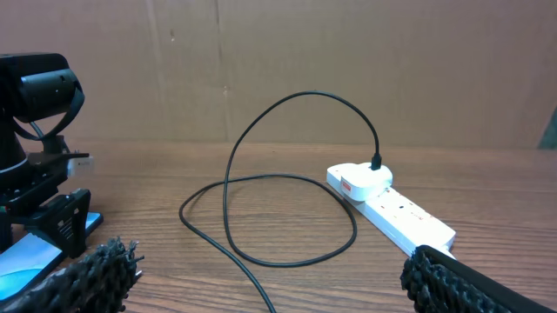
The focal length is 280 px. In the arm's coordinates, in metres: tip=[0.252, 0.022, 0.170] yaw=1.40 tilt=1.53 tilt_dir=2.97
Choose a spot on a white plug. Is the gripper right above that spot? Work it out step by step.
White plug: pixel (361, 181)
Where the gripper would land: below the picture
Error right in the picture: about 0.112 m
Error up in the picture: about 0.260 m
Picture right, in the arm's axes = (cos(yaw), sin(yaw)) = (cos(1.40), sin(1.40)) = (0.170, 0.985)
Picture up, in the arm's axes = (-sin(yaw), cos(yaw)) = (-0.985, 0.170)
Move = error right * picture right + error up * picture up = 0.112 * (0.170, 0.985) + 0.260 * (-0.985, 0.170) = (-0.237, 0.155) m
New position = tip + move = (0.252, 0.022) + (-0.237, 0.155) = (0.015, 0.177) m
Distance to move = sqrt((-0.237)^2 + 0.155^2) = 0.283 m
Lined up (within 0.02 m)? 0.283 >= 0.02, so no
